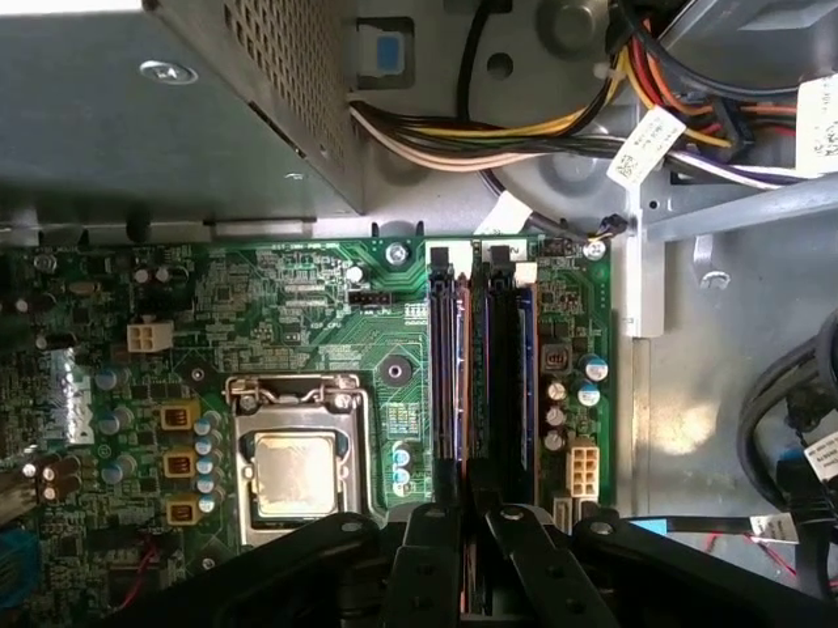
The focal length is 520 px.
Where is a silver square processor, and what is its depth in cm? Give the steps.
Location: (295, 463)
Edge pixels: (295, 433), (295, 517)
Size in the image = 517 - 433 = 84 px
Actual size: about 3.2 cm
Distance = focal length * actual size / size in the image = 520 * 3.2 / 84 = 19.8 cm
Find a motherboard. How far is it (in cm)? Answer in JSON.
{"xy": [207, 398], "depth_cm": 19.5}
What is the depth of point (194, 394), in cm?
19.5
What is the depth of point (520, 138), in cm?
18.6
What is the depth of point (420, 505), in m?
0.127
